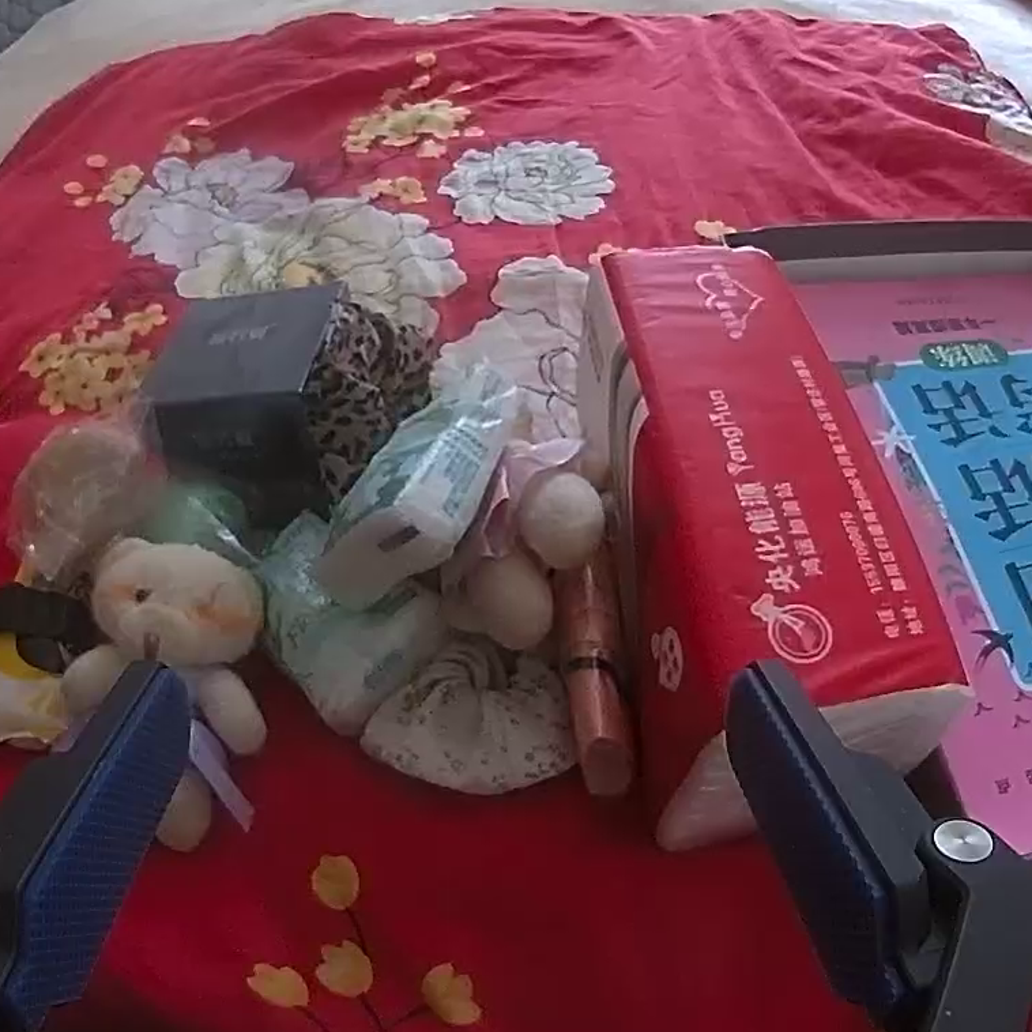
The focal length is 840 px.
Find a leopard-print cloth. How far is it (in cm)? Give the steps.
Pixel: (372, 366)
Edges: (329, 494), (393, 321)
Size in pixels = sqrt((393 - 329)^2 + (494 - 321)^2) = 184 px
Actual size: about 6.9 cm
Distance from the camera = focal length * actual size / size in pixels = 840 * 6.9 / 184 = 31.5 cm
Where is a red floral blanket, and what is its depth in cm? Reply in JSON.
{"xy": [508, 975], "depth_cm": 20.2}
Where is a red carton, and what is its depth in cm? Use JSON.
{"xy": [765, 538], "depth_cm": 20.1}
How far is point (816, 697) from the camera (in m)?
0.170
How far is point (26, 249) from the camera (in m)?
0.500
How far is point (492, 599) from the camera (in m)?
0.238
